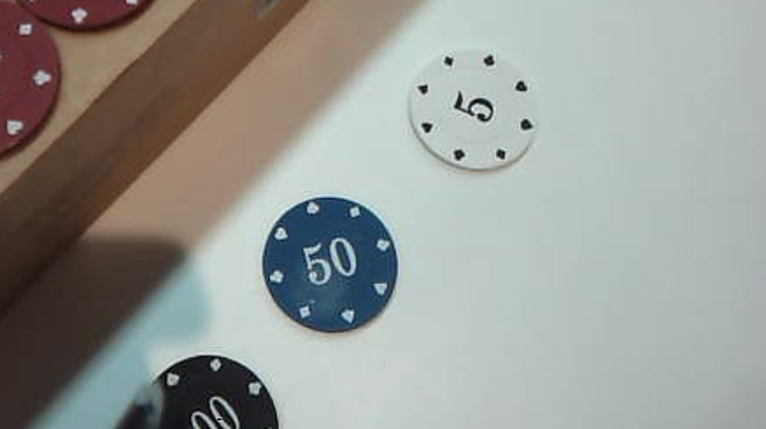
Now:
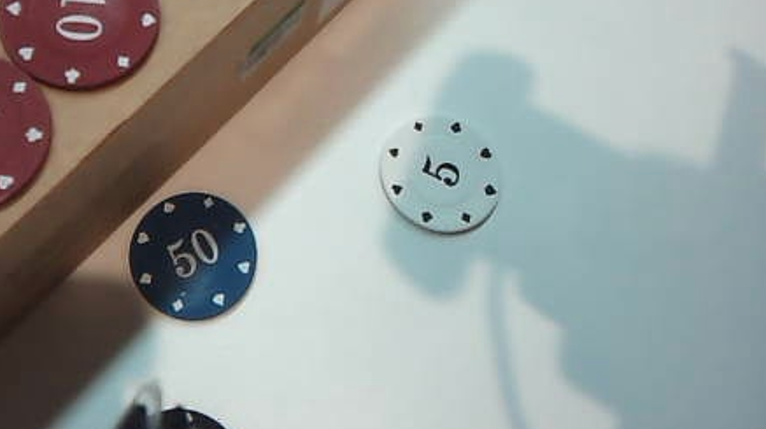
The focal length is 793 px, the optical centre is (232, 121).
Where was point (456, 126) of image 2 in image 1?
[489, 59]
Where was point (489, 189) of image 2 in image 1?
[526, 124]
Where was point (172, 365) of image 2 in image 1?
[198, 312]
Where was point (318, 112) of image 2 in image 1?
[342, 51]
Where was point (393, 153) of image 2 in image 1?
[422, 89]
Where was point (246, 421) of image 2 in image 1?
[275, 365]
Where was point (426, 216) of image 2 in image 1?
[459, 153]
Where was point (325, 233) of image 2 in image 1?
[353, 175]
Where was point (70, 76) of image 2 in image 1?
[78, 15]
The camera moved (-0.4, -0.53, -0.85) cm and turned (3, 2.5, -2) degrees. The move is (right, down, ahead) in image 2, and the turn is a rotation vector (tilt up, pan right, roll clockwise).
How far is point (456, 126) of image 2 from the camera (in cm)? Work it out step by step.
Same point in image 1: (489, 59)
Lens distortion: small
Corrected for the turn = (489, 59) rotated by (-3, -2.5, 2) degrees = (452, 109)
Shift in y = 109 − 126 = -17 px
Pixels from centre = 109 − 121 = -12 px
Depth = (focal length × move down − pixels from centre × move ahead) / shift = (793 × (-0.53) − (-12) × (-0.85)) / (-17) = (-420.29 − 10.2) / (-17) = -430.49 / (-17) = 25.3 cm
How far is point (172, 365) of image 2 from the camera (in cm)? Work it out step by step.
Same point in image 1: (198, 312)
Lens distortion: small
Corrected for the turn = (198, 312) rotated by (-3, -2.5, 2) degrees = (155, 355)
Shift in x = 155 − 172 = -17 px
Pixels from centre = 155 − 232 = -77 px
Depth = (focal length × move right − pixels from centre × move ahead) / shift = (793 × (-0.4) − (-77) × (-0.85)) / (-17) = (-317.2 − 65.45) / (-17) = -382.65 / (-17) = 22.5 cm
